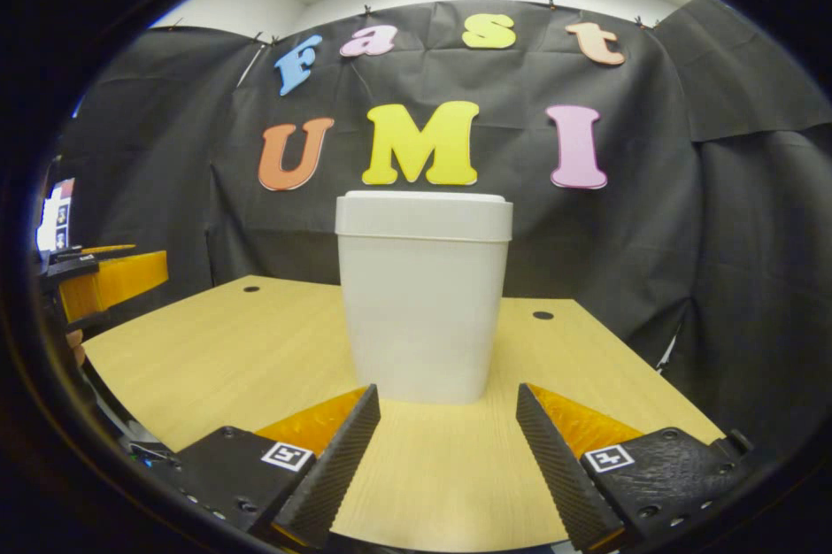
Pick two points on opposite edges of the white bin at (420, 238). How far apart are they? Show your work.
Physical size: about 18.0 cm
Edges: (342, 292), (499, 301)
Size in pixels = sqrt((499 - 342)^2 + (301 - 292)^2) = 157 px
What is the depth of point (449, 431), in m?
0.29
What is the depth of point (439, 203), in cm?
27.7
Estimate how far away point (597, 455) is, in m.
0.06
